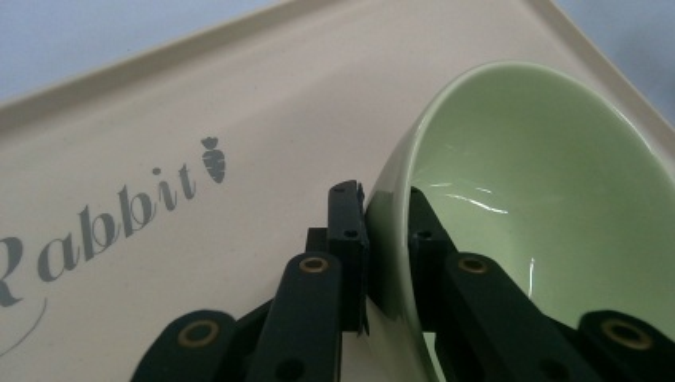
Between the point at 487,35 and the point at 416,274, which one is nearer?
the point at 416,274

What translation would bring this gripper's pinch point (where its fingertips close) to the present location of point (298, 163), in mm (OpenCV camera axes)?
(-27, -18, 36)

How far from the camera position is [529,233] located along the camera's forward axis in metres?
0.141

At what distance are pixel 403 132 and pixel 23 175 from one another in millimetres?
152

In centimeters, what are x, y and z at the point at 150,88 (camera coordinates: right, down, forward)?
(-7.5, -4.1, 13.8)

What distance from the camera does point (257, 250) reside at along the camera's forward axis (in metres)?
0.131

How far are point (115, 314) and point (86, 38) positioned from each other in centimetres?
11.1

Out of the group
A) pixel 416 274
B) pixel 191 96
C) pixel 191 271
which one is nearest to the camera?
pixel 416 274

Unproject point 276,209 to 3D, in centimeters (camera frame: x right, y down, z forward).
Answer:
(-2.4, 0.8, 13.9)

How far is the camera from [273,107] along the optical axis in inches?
6.07

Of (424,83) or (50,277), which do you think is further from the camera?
(424,83)

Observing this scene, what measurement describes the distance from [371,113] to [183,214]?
9.7cm

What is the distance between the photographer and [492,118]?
0.106 meters

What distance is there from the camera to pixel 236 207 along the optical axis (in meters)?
0.134

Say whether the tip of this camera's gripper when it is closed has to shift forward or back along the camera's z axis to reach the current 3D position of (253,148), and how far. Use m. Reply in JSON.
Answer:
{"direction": "forward", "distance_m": 0.032}

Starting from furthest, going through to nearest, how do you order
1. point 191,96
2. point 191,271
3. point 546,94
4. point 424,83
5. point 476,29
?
1. point 476,29
2. point 424,83
3. point 191,96
4. point 191,271
5. point 546,94

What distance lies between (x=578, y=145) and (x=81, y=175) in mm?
167

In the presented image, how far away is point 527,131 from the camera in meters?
0.111

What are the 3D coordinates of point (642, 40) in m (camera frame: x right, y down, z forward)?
(0.253, -0.124, 0.283)

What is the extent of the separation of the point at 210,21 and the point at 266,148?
7.0 cm

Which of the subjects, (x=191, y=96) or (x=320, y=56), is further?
(x=320, y=56)

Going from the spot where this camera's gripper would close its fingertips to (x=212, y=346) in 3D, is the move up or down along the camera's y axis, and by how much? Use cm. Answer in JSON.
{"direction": "down", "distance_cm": 1.8}

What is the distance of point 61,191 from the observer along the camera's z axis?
4.62 inches

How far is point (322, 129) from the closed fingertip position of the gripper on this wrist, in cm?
5.9

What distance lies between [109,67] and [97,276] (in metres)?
0.075

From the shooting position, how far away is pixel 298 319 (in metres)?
0.057

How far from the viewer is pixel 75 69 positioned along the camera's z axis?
135 mm
